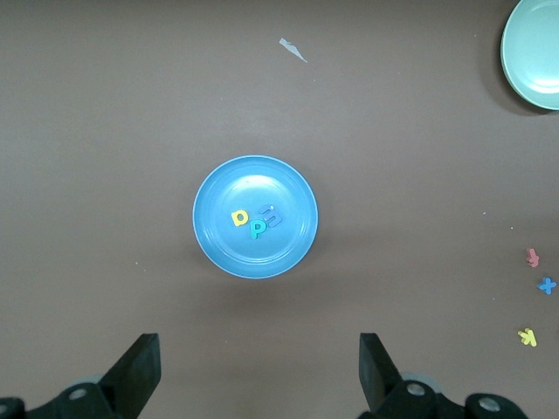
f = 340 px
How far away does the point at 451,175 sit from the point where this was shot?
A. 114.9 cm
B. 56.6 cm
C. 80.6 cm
B.
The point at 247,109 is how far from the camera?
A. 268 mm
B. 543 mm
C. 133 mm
B.
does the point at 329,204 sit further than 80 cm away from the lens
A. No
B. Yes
A.
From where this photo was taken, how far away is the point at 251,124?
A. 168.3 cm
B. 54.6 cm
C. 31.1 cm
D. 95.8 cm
B.
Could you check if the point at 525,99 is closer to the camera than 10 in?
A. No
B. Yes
A.
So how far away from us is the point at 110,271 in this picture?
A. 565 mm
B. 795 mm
A.
